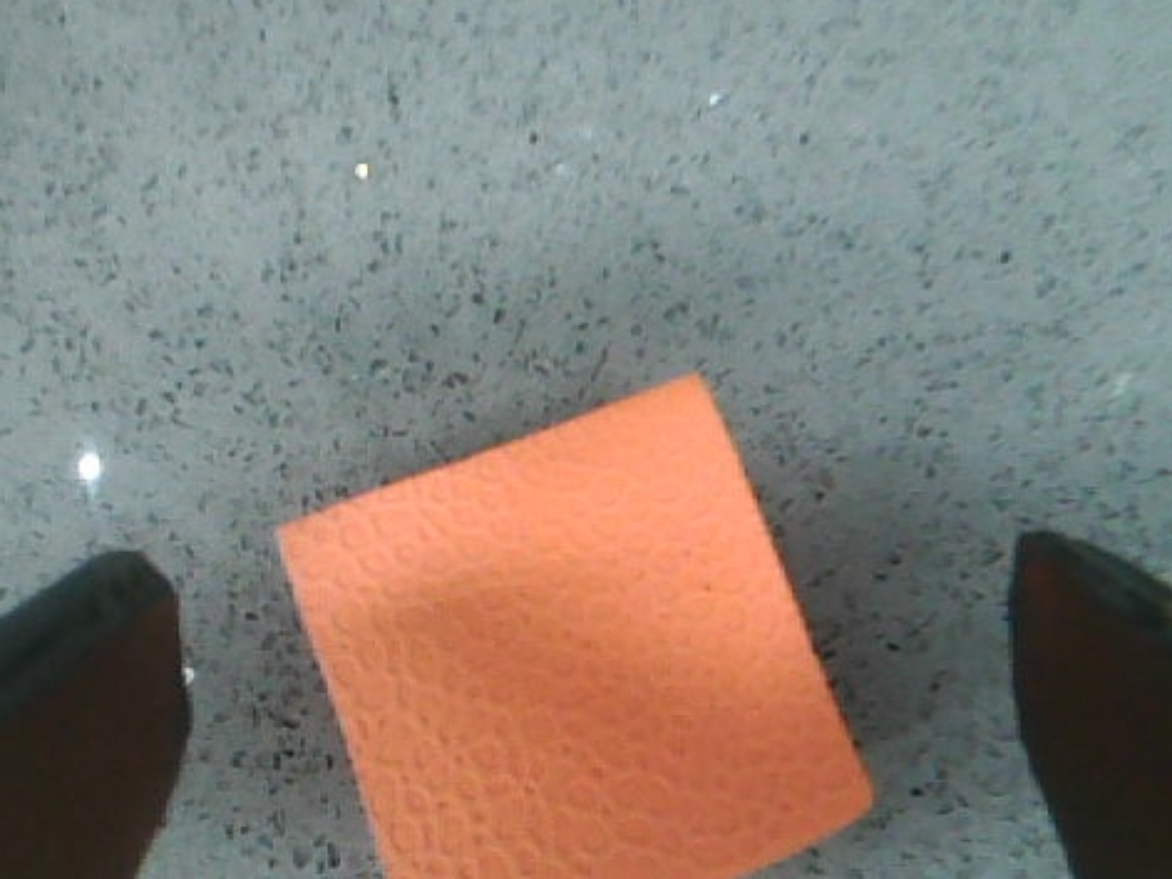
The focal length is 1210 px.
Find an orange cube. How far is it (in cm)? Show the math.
Pixel: (594, 726)
Edges: (356, 770), (792, 596)
Apparent size = sqrt((792 - 356)^2 + (770 - 596)^2) = 469 px
Real size ≈ 5.7 cm
Depth = focal length * real size / apparent size = 1210 * 5.7 / 469 = 14.7 cm
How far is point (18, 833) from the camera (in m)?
0.079
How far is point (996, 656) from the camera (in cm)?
21.3
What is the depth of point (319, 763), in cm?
20.2
